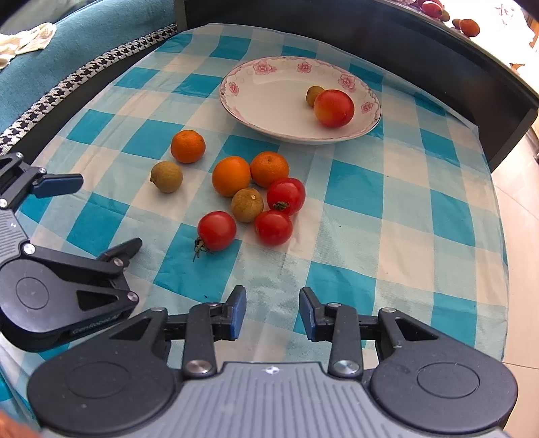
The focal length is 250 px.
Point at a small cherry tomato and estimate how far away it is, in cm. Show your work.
Pixel: (216, 228)
Endpoints: (205, 215), (217, 250)
Span in the image = √((217 − 205)² + (250 − 215)²) = 37 px
True span ≈ 2.9 cm
Distance from the camera = focal length × true span / span in the image = 250 × 2.9 / 37 = 19.6 cm
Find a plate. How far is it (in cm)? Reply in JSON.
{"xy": [264, 92], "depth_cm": 28.1}
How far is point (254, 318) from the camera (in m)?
0.173
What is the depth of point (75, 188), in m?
0.156
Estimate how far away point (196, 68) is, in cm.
31.4
